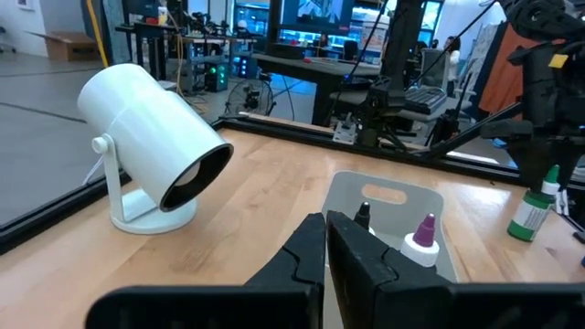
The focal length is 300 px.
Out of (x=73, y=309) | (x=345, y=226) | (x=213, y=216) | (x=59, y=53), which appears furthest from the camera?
(x=59, y=53)

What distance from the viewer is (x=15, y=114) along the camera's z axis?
283.1cm

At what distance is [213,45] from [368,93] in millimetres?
4019

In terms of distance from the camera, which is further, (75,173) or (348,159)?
(75,173)

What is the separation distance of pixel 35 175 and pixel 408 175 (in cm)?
231.4

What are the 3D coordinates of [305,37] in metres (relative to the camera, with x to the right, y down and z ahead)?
(0.049, -0.581, 1.311)

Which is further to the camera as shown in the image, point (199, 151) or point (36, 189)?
point (36, 189)

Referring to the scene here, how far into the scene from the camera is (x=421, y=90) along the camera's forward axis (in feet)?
3.93

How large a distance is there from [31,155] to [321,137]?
95.84 inches

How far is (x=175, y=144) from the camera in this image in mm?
310

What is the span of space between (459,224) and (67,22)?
21.133 ft

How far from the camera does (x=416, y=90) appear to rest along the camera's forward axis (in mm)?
1177

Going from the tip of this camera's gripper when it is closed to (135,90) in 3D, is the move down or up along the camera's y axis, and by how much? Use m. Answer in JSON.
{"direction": "up", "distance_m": 0.104}

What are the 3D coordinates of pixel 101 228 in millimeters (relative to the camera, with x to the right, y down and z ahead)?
(-235, 73, 358)

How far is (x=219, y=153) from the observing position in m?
0.37

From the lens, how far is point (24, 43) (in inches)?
184.89

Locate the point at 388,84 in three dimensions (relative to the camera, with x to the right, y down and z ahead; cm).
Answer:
(20.3, -18.2, 64.3)

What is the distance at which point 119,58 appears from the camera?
173.09 inches

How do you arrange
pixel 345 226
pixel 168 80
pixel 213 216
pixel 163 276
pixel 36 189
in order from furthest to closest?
pixel 168 80
pixel 36 189
pixel 213 216
pixel 163 276
pixel 345 226

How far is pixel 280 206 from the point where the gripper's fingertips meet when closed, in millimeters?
351

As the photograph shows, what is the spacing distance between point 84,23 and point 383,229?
6.47m

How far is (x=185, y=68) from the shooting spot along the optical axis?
4027mm

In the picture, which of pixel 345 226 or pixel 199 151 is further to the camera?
pixel 199 151

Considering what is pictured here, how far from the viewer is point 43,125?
268.0cm

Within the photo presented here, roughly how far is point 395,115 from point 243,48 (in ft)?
13.51

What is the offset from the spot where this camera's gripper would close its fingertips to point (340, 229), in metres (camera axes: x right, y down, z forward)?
(0.004, -0.001, -0.021)

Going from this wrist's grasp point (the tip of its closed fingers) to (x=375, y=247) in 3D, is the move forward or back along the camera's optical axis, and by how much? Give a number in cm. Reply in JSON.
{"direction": "back", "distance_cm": 3.4}
